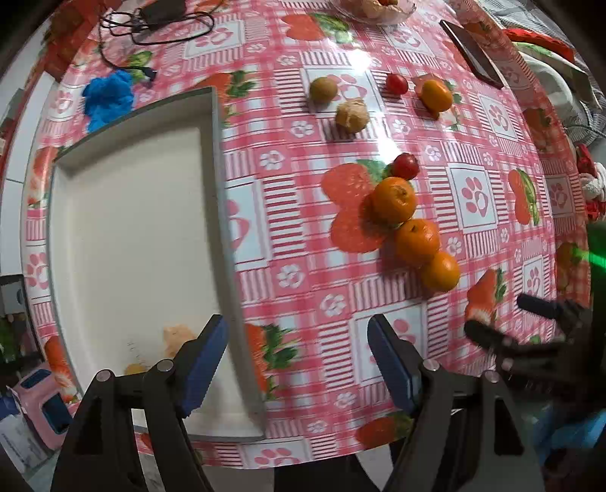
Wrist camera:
Estimate the true distance between the orange at (437,94) and the small yellow fruit at (135,368).
approximately 466 millimetres
What's the range from the camera to the white tray at (125,235)?
approximately 190 millimetres
In three-dimensional space, how far apart are the brown fruit at (323,88) and the white tray at (125,235)?
approximately 250 millimetres
Distance between the point at (360,166) and the cherry tomato at (405,166) please
approximately 46 millimetres
